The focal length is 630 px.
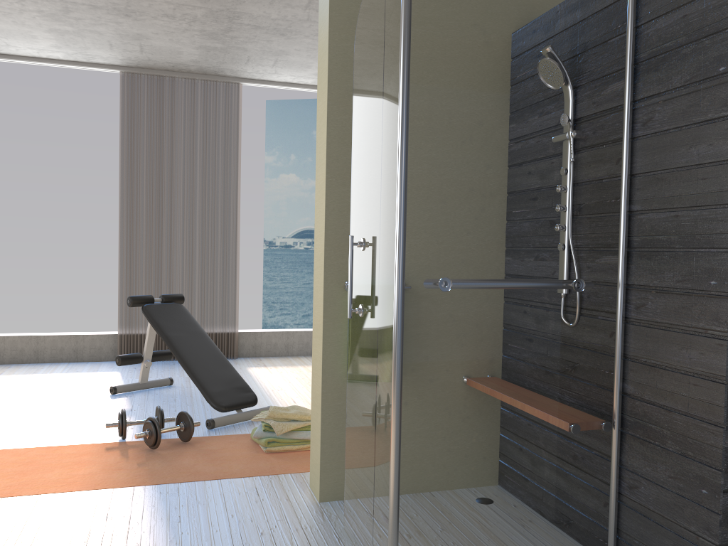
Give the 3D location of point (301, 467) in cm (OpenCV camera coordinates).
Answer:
(-32, 99, 321)

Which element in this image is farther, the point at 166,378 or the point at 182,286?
the point at 182,286

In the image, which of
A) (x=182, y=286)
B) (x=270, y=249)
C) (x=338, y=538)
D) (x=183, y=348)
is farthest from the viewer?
(x=270, y=249)

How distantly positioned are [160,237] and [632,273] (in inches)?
191

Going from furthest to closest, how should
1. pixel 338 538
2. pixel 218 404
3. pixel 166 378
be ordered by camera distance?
pixel 166 378 → pixel 218 404 → pixel 338 538

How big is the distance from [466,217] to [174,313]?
3151mm

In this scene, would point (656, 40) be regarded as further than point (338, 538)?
No

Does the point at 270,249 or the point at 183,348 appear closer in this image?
the point at 183,348

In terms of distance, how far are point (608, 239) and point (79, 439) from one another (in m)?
3.04

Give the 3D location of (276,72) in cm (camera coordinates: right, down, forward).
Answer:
(-82, -188, 594)

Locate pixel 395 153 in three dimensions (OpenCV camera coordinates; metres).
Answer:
(0.10, -0.37, 1.95)

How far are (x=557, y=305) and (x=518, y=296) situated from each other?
0.15m

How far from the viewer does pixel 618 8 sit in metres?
2.13

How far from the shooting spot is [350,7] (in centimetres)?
272

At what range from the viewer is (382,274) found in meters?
2.07

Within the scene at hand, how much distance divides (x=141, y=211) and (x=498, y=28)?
472 cm

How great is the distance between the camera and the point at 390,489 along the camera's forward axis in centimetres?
196

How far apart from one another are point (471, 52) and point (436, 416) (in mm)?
1151

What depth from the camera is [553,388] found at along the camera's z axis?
211cm

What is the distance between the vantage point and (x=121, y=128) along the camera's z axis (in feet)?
19.3

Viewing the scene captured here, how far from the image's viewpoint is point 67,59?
18.5 feet

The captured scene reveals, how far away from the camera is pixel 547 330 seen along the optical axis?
2.10 meters

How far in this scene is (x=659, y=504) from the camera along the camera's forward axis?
6.67 feet
